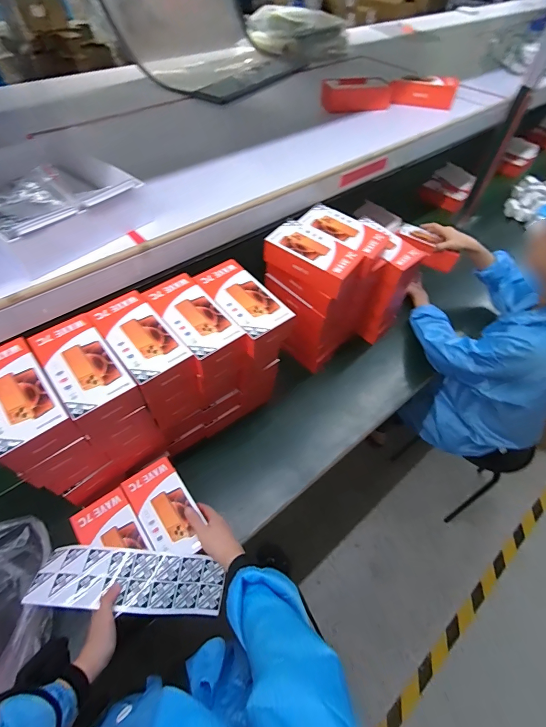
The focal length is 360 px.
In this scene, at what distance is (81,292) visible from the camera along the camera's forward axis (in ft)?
1.894

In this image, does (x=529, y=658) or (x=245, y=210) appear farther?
(x=529, y=658)

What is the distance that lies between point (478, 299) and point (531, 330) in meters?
0.427

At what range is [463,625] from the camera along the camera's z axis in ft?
4.030

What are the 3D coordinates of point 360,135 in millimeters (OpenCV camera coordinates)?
(228, -591, 933)

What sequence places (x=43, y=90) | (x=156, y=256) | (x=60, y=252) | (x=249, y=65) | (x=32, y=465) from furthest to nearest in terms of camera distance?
(x=249, y=65)
(x=43, y=90)
(x=156, y=256)
(x=60, y=252)
(x=32, y=465)

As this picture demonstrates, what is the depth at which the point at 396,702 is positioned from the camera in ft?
3.577

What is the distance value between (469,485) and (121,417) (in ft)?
5.189

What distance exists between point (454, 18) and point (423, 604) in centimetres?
287.2

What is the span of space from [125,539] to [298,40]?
5.424 feet

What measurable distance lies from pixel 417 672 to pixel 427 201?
1730 mm

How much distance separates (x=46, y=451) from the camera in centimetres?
49.4

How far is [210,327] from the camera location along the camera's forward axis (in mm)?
592

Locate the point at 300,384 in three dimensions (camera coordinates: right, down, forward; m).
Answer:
(0.075, 0.057, 0.968)

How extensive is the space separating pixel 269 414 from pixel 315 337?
22.7 cm

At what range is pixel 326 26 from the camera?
129.4 centimetres

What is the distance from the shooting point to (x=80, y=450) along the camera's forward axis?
0.539 m

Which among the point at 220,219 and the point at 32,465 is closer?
the point at 32,465

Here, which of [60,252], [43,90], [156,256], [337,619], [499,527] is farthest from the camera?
[499,527]

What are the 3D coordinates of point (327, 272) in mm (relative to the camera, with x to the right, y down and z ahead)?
(107, -177, 700)

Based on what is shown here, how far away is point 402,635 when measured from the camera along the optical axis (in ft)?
4.090

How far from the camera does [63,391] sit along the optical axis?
0.506m

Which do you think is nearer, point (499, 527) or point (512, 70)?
point (512, 70)
